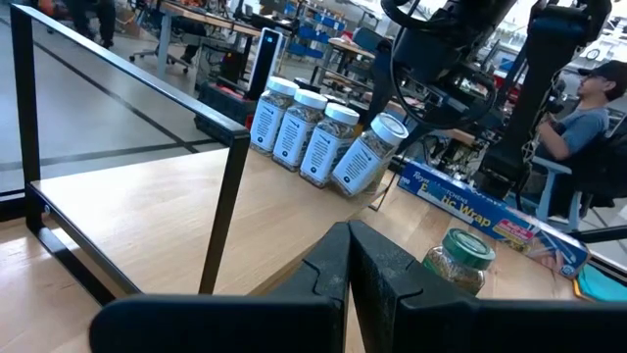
The person @ (588, 108) is at a depth of 72.9 inches.
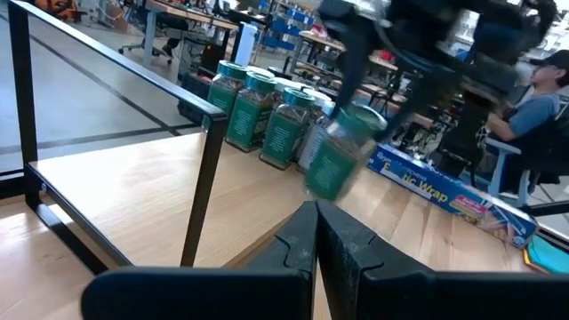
The seated person @ (533, 98) is at a depth of 71.2 inches.
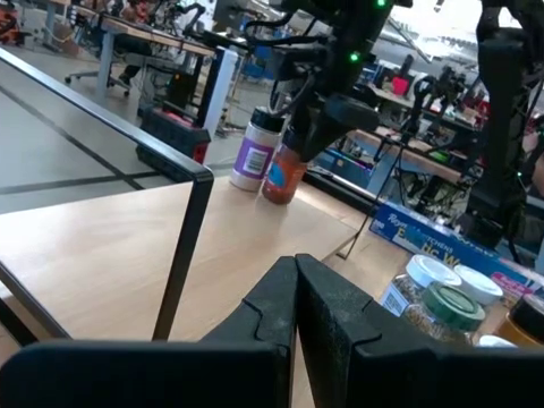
Point (44, 227) is at a depth of 11.5 inches.
